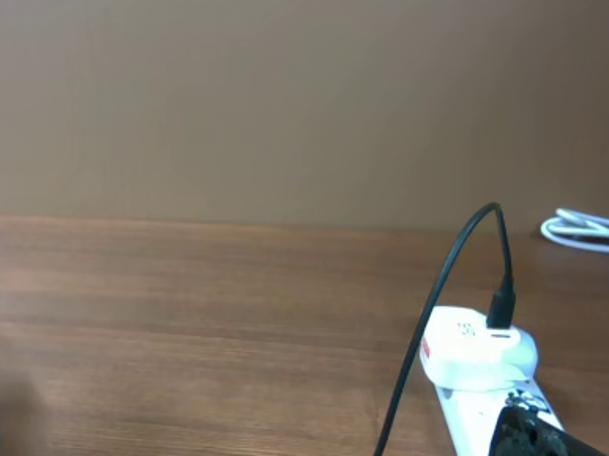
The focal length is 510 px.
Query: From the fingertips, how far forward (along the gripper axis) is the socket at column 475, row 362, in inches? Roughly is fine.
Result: 8 in
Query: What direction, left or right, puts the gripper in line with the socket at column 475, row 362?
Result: right
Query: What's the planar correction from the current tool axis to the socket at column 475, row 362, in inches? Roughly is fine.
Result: right: 6 in, down: 5 in
